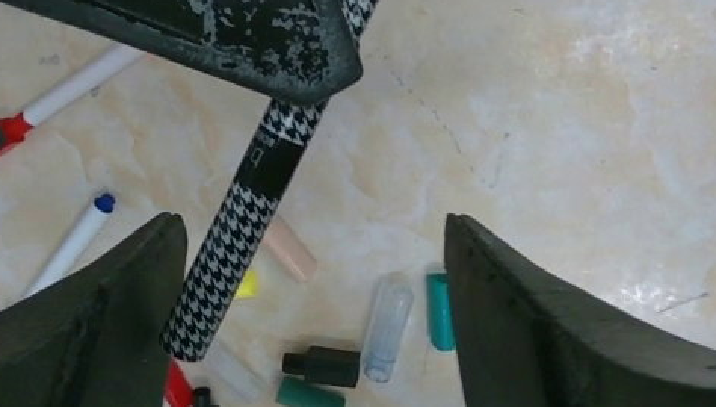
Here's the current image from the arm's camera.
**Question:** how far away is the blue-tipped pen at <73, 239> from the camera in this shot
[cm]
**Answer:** 29.2 cm from the camera.

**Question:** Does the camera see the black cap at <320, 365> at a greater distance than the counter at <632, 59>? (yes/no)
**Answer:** Yes.

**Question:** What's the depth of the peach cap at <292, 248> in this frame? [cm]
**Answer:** I'd say 27.9 cm.

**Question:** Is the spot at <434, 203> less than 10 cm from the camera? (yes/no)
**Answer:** No.

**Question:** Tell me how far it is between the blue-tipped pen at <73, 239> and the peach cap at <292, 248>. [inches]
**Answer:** Looks like 4.1 in.

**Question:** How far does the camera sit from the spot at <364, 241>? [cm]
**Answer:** Roughly 28.2 cm.

